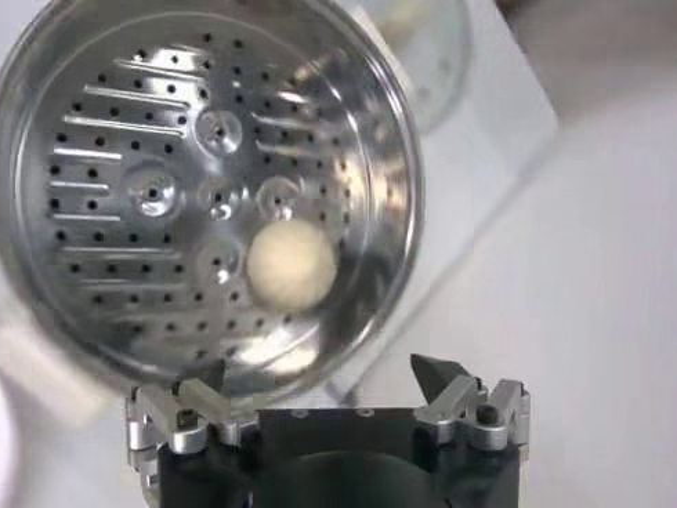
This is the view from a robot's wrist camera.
- the baozi grasp width (cm): 7.6
- camera depth of the baozi (cm): 35.8
